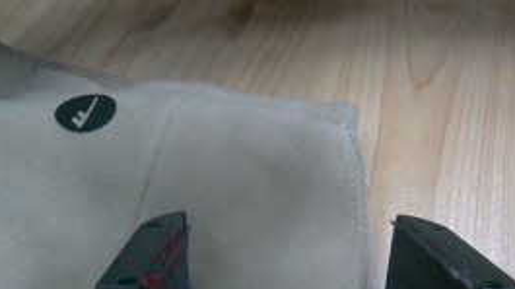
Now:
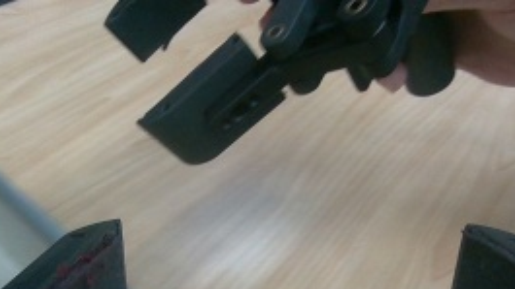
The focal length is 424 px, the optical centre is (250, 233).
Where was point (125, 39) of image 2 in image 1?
out of view
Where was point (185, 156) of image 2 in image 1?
moved
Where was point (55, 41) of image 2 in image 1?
out of view
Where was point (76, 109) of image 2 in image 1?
out of view
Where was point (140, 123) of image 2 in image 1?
moved
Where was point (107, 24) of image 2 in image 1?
out of view
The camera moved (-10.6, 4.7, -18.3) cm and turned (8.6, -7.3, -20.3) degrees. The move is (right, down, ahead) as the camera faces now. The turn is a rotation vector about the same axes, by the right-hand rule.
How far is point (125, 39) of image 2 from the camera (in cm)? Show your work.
Match in image 1: out of view, so can't triangulate
Depth ≈ 18.6 cm
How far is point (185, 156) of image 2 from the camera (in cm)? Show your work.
Match in image 1: it moved, so can't triangulate
Depth ≈ 13.1 cm
